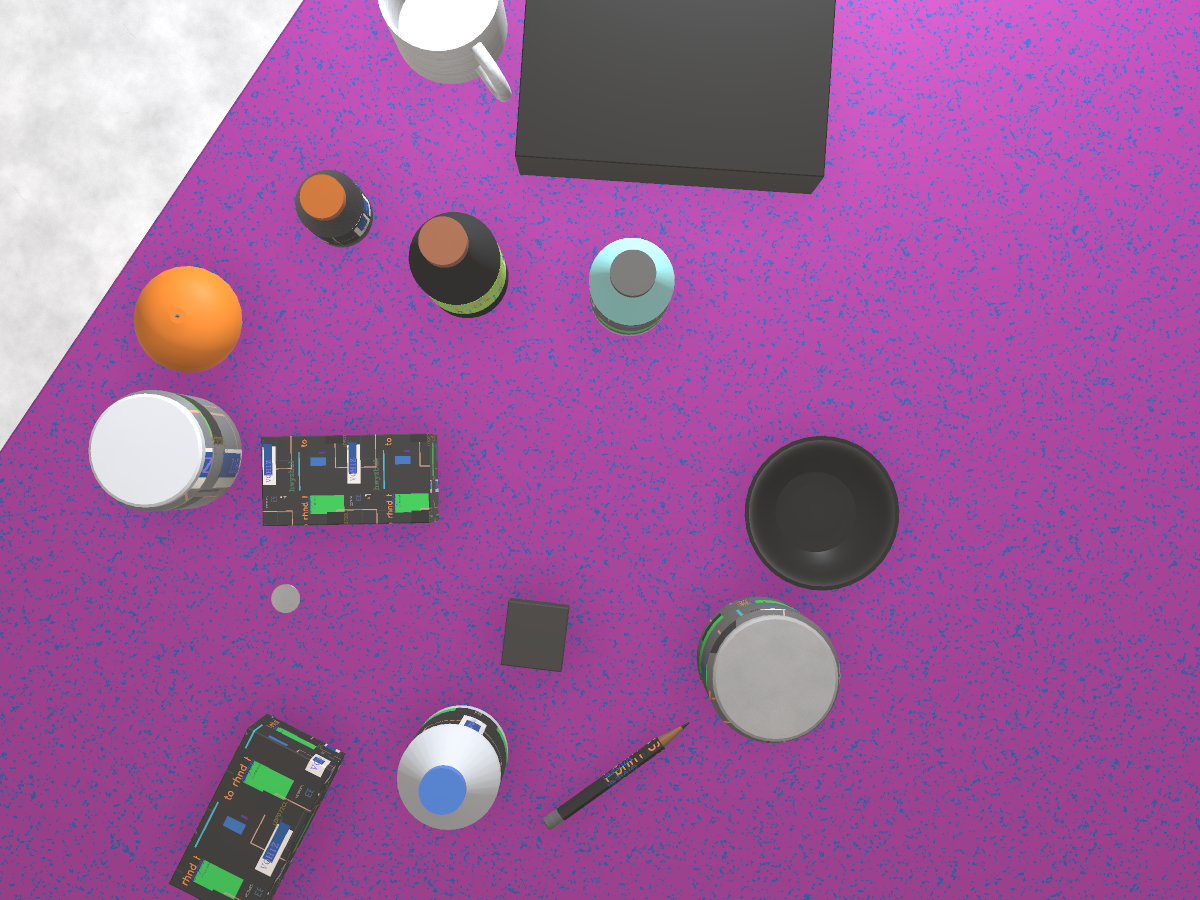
In the real scene, the mug near (450, 30) and the bottle near (630, 286) are separated by 1 foot, point to point.
The jar near (768, 669) lies at roughly 4 feet from the camera.
The mug near (450, 30) sits 5 feet from the camera.
From the lens, the bottle near (630, 286) is about 4 feet away.
Measured from the camera, pixel (99, 274) is 7 feet away.
